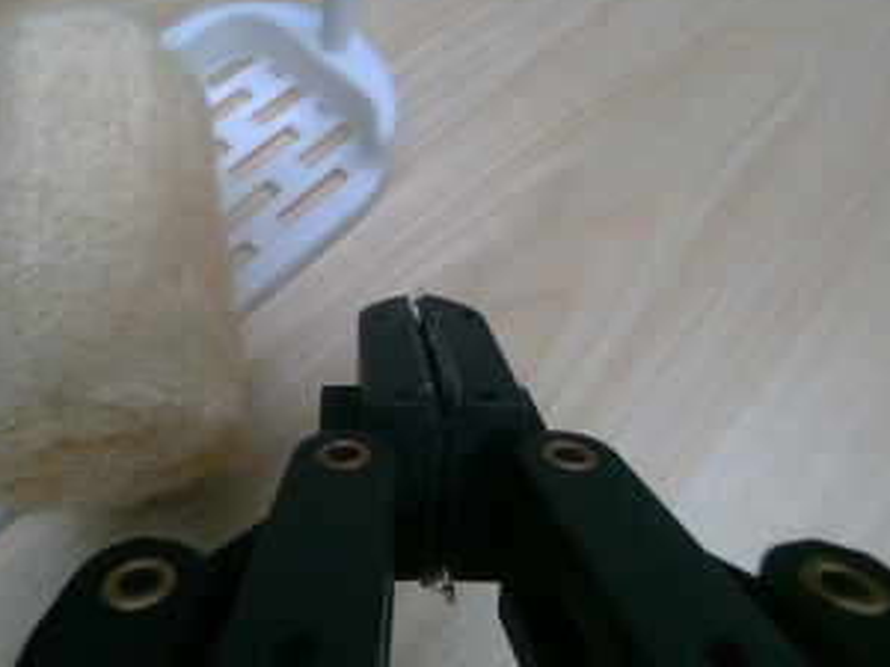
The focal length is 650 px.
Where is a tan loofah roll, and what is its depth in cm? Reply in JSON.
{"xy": [93, 416], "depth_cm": 8.7}
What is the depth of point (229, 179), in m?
0.161
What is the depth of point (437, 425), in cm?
8.0
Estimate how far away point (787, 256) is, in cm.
17.0
